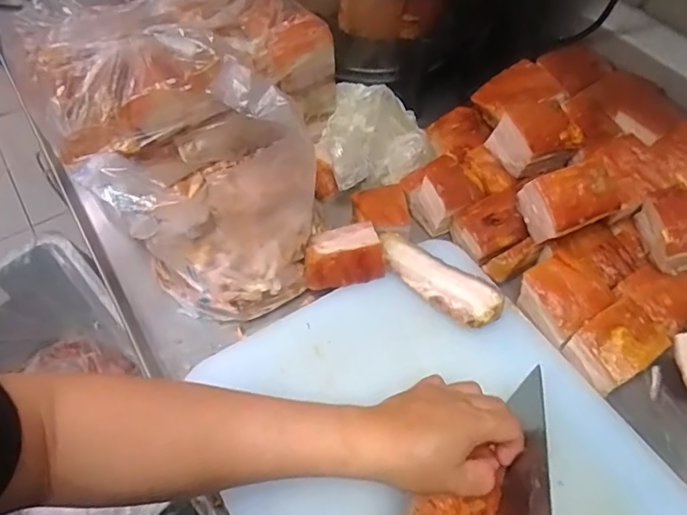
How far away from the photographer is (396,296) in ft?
1.860

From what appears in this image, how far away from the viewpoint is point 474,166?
25.92 inches

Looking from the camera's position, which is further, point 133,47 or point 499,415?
point 133,47

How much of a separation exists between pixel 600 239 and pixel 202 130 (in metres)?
0.458

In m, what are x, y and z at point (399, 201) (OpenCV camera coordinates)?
(0.064, -0.065, 0.616)

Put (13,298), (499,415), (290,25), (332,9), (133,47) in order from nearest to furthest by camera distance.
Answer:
1. (499,415)
2. (133,47)
3. (290,25)
4. (332,9)
5. (13,298)

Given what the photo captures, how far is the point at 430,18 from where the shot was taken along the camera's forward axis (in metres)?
0.692

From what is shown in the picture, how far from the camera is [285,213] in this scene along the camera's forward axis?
22.34 inches

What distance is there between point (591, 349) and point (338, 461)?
289mm

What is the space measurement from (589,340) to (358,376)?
0.759 feet

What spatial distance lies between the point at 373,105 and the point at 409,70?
0.137 metres

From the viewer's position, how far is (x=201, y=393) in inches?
14.74

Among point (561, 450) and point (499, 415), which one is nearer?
point (499, 415)

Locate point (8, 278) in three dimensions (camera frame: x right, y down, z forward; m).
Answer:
(-0.579, 0.036, 0.919)

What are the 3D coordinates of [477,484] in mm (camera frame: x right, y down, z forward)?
(100, 170, 398)

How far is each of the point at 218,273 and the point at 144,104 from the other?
184 mm

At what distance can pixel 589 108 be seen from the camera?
627 mm

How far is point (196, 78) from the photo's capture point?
1.732ft

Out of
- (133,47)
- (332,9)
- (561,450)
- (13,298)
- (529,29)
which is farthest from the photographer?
(13,298)

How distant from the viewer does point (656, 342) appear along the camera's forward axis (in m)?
0.526

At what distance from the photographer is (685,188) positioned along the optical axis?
0.567 m

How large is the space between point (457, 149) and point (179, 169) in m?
0.339
